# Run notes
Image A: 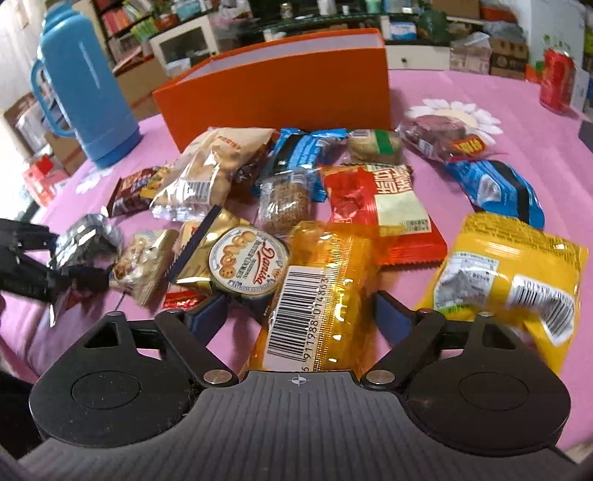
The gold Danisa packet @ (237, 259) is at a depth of 6.5 in.
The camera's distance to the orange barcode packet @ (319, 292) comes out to 4.9 in.
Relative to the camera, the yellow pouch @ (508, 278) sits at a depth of 4.2 in.
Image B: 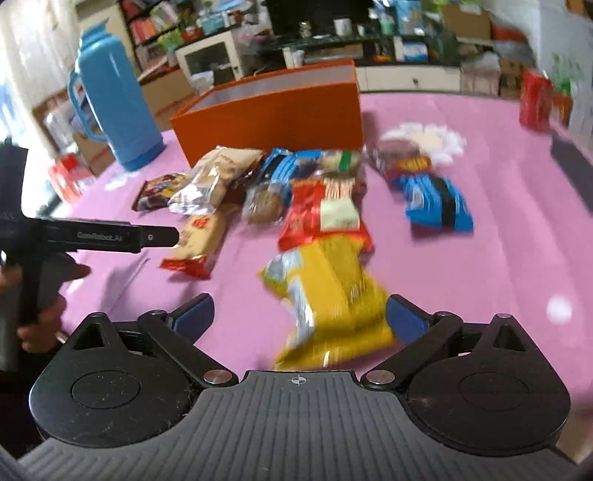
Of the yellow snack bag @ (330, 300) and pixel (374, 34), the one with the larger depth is pixel (374, 34).
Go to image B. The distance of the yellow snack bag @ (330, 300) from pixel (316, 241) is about 2.2 in.
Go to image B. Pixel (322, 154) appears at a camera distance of 13.5 in.
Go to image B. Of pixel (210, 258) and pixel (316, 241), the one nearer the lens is pixel (316, 241).
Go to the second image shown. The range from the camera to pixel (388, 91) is 55.9 in.
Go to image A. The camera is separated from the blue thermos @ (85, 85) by 12.7 in.
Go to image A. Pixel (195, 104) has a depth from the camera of 10.9 in.
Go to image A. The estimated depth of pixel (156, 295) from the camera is 7.6 in.
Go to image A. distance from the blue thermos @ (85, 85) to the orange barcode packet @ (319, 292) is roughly 20.6 in
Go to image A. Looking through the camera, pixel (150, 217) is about 10.7 in away.
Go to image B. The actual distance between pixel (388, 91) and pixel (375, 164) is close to 54.8 in.
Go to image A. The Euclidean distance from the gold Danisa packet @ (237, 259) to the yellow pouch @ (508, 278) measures 6.0 in.
